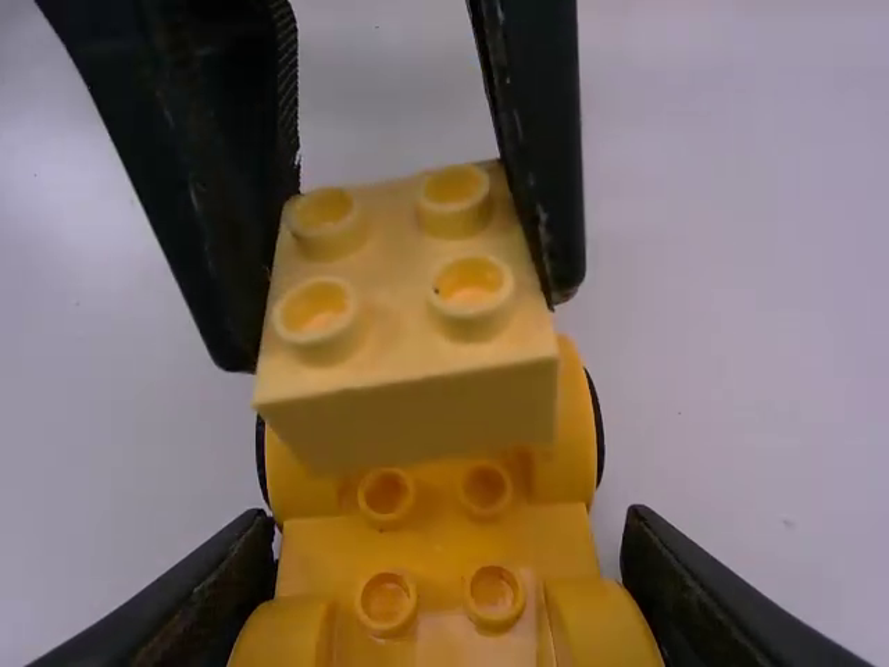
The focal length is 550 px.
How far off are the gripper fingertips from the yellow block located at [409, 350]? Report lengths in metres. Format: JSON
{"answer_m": 0.051}
